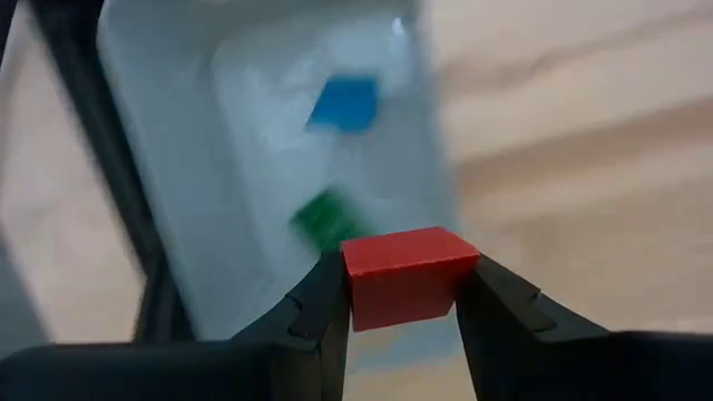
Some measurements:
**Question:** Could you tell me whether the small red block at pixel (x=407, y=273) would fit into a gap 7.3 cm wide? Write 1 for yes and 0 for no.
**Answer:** 1

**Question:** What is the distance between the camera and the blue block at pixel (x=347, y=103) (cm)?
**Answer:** It's roughly 22.2 cm from the lens.

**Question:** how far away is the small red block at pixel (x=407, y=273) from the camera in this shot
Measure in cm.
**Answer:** Maybe 8.5 cm.

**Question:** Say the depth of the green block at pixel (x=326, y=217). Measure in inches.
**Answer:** Looks like 9.5 in.

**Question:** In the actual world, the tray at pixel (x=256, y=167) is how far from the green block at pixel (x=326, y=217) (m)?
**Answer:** Roughly 0.058 m in a straight line.

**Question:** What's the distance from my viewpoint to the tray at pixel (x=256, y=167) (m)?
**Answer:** Close to 0.242 m.

